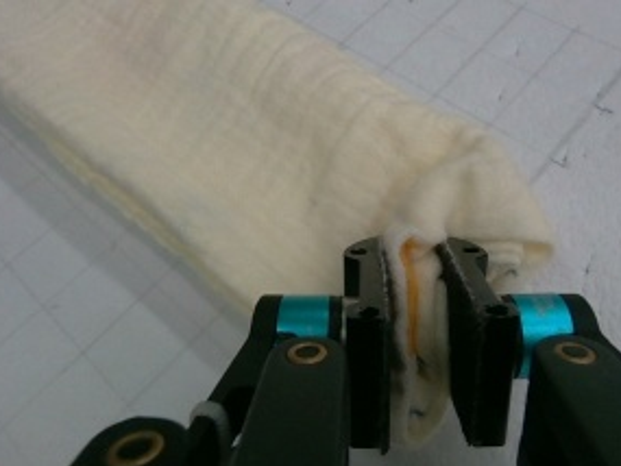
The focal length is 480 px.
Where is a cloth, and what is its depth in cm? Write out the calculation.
Pixel: (245, 140)
Edges: (150, 234), (312, 35)
Size in pixels = sqrt((312 - 150)**2 + (234 - 35)**2) = 257 px
Actual size ~ 7.1 cm
Depth = focal length * actual size / size in pixels = 480 * 7.1 / 257 = 13.3 cm
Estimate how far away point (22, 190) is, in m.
0.141
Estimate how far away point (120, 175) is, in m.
0.122
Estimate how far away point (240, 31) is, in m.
0.137
